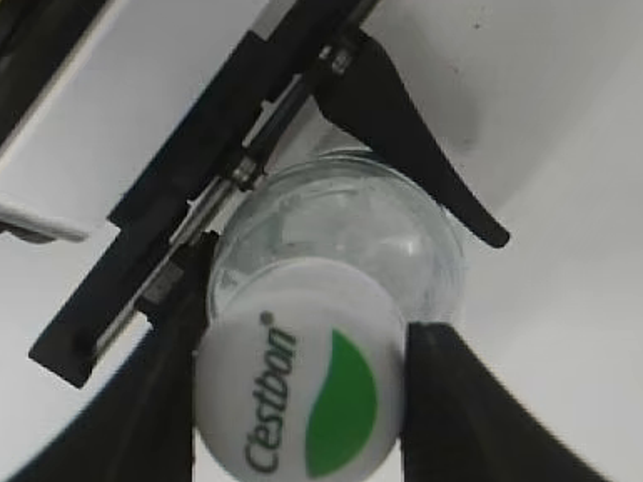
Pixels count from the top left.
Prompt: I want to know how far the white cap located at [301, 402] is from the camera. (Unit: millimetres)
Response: Approximately 102mm

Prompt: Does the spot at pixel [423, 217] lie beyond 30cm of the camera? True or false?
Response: False

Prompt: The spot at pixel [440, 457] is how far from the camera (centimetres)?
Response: Approximately 9.8cm

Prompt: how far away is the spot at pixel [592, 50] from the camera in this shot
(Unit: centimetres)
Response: Approximately 26.6cm

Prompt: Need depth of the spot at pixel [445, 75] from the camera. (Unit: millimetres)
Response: Approximately 271mm

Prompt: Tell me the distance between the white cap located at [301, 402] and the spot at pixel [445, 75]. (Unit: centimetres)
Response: Approximately 19.0cm

